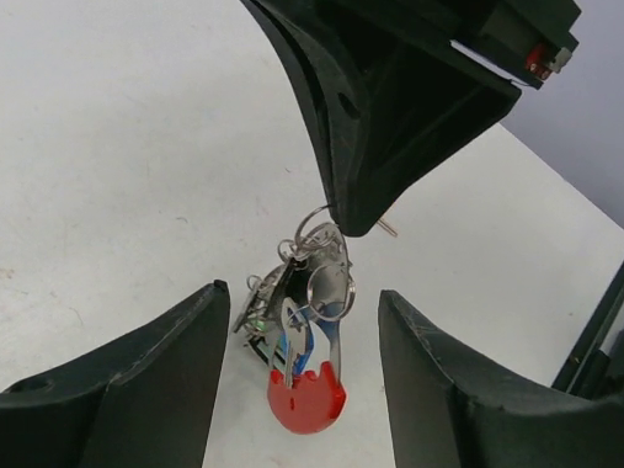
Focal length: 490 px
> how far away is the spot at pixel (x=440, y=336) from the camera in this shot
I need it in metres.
0.102 m.
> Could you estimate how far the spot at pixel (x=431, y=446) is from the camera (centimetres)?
7.7 cm.
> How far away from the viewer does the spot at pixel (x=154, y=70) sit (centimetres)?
49.9 cm.
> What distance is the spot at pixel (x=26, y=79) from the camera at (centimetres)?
43.9 cm.
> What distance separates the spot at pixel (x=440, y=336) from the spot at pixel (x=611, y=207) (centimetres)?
67.1 cm.
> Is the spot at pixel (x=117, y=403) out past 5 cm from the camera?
Yes.
